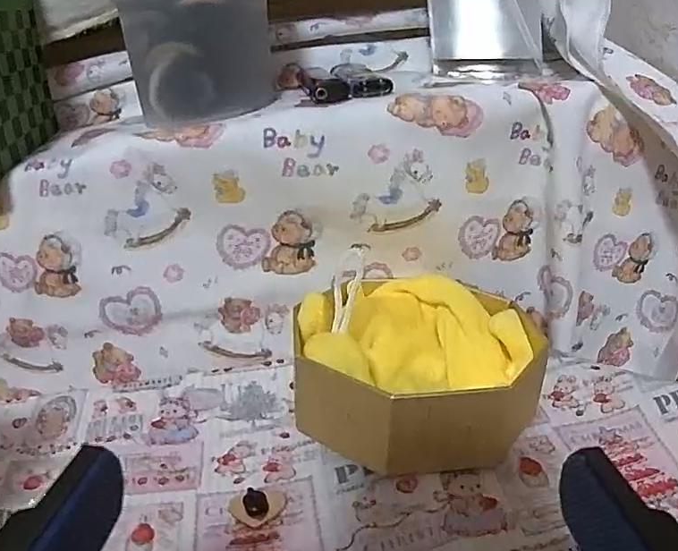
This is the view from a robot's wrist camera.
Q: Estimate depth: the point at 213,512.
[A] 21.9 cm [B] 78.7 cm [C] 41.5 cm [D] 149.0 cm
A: A
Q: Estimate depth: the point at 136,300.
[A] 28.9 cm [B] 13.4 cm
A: A
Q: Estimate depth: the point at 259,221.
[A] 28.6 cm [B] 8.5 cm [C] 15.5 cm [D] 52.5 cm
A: A
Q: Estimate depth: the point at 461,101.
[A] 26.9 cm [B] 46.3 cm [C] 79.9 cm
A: A
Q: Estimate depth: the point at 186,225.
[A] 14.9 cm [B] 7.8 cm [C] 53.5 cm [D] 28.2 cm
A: D
